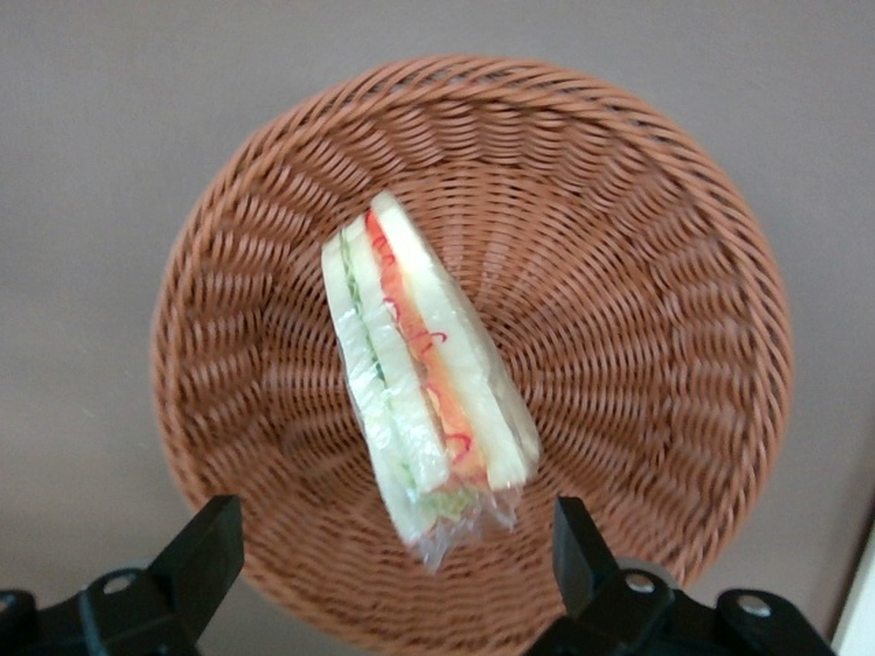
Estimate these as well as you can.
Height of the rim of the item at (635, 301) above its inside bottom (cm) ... 5 cm
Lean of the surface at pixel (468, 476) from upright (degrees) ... 65°
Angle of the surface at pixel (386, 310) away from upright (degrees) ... 46°
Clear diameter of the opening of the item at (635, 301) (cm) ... 27 cm
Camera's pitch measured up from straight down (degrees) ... 11°
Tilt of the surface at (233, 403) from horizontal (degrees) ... 60°
